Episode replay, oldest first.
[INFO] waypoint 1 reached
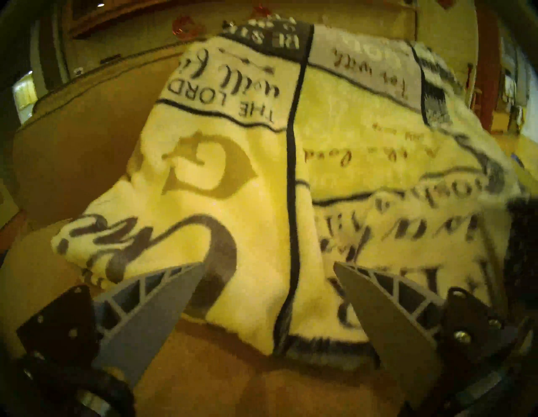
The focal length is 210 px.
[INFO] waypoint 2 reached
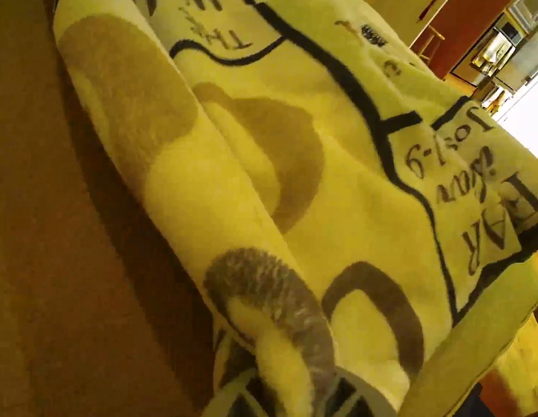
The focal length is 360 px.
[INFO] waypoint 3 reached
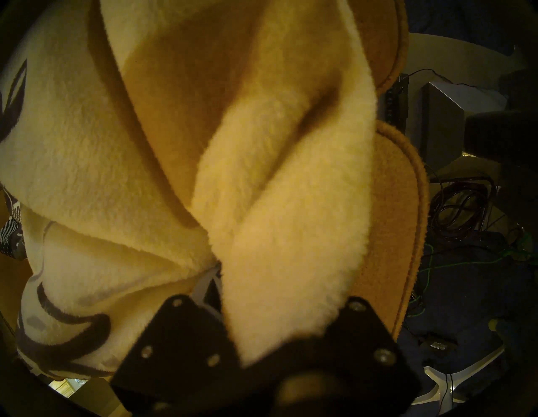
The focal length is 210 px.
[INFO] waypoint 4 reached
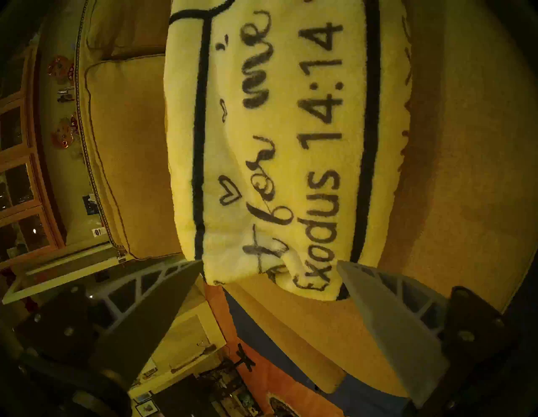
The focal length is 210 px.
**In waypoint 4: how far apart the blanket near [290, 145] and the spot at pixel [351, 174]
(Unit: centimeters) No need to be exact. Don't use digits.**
Five centimetres.

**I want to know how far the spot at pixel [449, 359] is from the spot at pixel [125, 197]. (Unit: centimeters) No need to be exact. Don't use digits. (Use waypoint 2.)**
Thirty-one centimetres.

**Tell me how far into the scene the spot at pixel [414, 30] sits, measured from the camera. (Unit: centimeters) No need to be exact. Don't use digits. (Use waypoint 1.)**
One hundred seventy-two centimetres.

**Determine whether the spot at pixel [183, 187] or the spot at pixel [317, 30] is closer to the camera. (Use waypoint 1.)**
The spot at pixel [183, 187].

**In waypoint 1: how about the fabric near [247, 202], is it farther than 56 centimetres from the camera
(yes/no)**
No.

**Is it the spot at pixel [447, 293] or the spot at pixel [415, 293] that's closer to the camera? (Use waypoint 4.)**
The spot at pixel [415, 293].

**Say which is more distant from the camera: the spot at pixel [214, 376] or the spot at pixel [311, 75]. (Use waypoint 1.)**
The spot at pixel [311, 75].

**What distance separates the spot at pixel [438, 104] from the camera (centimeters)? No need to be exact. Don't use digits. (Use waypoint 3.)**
Forty centimetres.

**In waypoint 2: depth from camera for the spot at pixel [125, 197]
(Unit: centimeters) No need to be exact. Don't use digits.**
Twenty centimetres.

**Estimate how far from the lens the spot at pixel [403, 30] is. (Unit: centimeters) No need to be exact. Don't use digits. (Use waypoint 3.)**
Nine centimetres.

